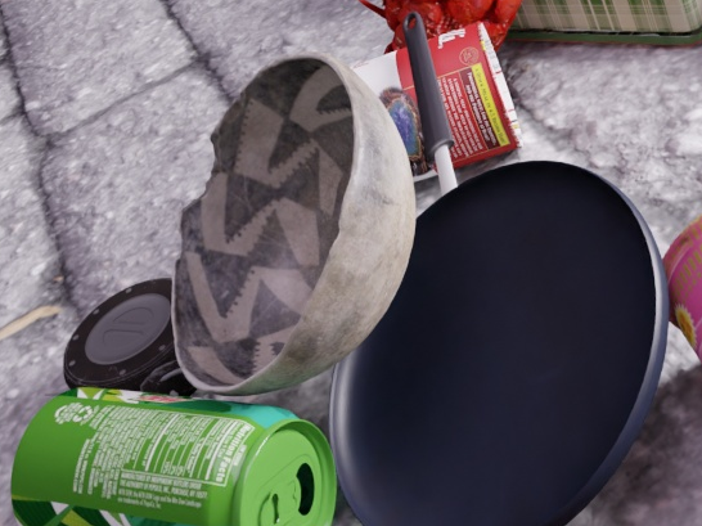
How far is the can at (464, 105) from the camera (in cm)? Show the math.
Edge pixels: (354, 71), (485, 27)
Real size: about 8.9 cm
Size in pixels = sqrt((485 - 354)^2 + (71 - 27)^2) = 138 px
Focal length: about 1180 px
Depth = focal length * real size / size in pixels = 1180 * 8.9 / 138 = 76.1 cm
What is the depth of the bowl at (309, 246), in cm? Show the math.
Edge pixels: (320, 55), (272, 391)
Real size: about 17.6 cm
Size in pixels = sqrt((320 - 272)^2 + (391 - 55)^2) = 339 px
Depth = focal length * real size / size in pixels = 1180 * 17.6 / 339 = 61.3 cm
